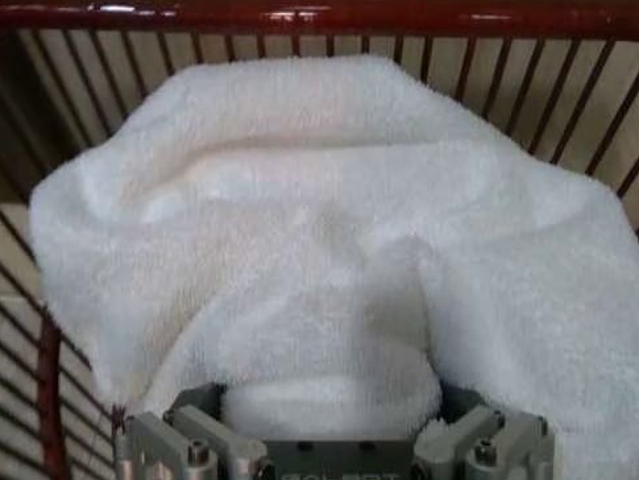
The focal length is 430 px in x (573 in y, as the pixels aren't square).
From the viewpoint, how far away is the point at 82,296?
0.20 m

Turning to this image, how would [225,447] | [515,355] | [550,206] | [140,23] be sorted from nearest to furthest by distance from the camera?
[225,447] → [515,355] → [550,206] → [140,23]

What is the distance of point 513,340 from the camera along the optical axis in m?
0.18

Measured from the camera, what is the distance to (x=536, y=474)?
148 mm

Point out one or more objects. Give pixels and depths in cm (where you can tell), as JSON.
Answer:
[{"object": "towel", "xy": [327, 232]}, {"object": "hamper", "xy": [274, 15], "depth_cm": 23.0}]

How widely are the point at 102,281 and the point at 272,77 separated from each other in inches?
4.66

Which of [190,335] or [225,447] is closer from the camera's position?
[225,447]

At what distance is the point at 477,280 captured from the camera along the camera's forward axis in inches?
7.39

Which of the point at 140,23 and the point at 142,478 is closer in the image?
the point at 142,478

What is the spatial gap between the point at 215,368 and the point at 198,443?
56 millimetres

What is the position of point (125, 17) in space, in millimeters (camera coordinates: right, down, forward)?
(-108, -93, 234)

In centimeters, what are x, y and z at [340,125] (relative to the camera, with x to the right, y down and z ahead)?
(1.1, -4.6, 23.2)

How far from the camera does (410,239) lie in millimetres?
202

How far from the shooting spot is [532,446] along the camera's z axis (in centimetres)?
14.7

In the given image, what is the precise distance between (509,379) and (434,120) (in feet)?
0.34

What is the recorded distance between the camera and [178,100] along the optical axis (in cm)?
23.4

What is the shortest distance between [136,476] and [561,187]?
0.20 meters

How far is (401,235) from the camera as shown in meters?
0.20
